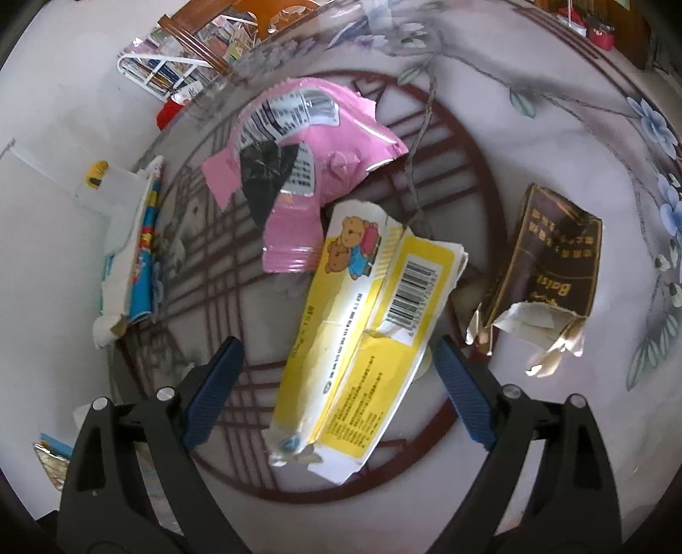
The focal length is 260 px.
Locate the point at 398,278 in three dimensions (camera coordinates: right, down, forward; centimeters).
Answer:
(2.6, 0.5, 11.2)

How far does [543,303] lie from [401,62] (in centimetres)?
22.7

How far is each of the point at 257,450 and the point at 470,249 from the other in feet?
0.658

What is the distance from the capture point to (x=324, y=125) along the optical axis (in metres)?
0.130

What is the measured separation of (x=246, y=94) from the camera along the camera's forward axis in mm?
293

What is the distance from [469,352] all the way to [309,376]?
80mm

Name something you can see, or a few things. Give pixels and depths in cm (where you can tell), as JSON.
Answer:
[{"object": "torn yellow carton", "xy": [362, 341], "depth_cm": 11.0}, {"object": "pink wrapper", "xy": [307, 141]}, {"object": "white rack", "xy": [162, 73]}, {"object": "torn dark brown box", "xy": [550, 273], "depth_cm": 9.1}]

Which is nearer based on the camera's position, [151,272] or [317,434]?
[317,434]

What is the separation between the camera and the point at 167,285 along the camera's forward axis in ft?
0.851

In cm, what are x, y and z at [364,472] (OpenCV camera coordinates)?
(1.5, 12.2, 12.1)

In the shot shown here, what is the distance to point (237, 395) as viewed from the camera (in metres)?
0.175

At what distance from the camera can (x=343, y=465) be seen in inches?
4.15

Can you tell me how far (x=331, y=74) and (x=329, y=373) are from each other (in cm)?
27.0

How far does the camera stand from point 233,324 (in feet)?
0.630

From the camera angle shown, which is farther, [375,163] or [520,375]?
[375,163]

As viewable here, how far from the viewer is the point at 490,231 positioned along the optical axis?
12.4 centimetres

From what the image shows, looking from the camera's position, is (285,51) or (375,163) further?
(285,51)

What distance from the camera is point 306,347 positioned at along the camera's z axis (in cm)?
10.6
